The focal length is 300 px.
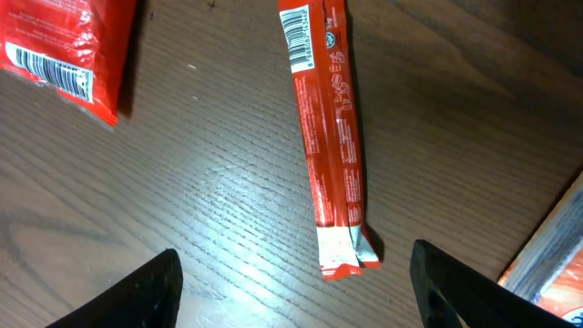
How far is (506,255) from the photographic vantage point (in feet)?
0.506

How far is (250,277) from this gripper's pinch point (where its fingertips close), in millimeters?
101

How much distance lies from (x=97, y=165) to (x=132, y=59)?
2.89 inches

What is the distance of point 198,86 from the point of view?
0.172 metres

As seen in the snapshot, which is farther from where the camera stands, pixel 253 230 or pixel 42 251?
pixel 42 251

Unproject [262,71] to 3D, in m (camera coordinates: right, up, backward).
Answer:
(-0.014, 0.050, -0.163)

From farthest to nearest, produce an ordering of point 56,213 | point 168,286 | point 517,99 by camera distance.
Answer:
point 56,213, point 517,99, point 168,286

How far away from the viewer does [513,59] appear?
0.458 ft

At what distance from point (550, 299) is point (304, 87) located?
146 millimetres

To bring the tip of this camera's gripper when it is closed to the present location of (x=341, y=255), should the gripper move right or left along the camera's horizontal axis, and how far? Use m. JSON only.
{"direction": "right", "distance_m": 0.029}

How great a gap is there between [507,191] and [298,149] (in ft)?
0.361

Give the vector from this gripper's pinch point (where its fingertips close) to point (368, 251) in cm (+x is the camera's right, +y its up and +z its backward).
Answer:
(4.3, -1.3, -6.3)

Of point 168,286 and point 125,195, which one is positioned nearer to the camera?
point 168,286

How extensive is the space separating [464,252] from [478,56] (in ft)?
0.332

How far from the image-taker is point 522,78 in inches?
5.52

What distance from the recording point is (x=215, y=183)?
0.180m

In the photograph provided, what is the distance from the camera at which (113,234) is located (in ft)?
0.656

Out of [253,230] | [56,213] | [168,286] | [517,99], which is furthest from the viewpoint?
[56,213]

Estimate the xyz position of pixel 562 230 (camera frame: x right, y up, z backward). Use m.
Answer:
(0.125, -0.031, -0.133)

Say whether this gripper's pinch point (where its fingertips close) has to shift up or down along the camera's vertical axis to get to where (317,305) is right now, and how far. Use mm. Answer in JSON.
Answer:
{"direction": "down", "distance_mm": 52}

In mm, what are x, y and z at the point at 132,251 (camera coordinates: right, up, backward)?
(-106, -61, -199)

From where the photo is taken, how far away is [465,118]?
14.8cm

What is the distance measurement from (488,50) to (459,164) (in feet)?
0.185

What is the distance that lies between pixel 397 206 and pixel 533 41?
3.96 inches

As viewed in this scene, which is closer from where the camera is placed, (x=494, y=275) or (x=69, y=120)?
(x=494, y=275)

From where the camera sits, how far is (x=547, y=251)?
13.6 cm

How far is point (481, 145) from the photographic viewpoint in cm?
14.8
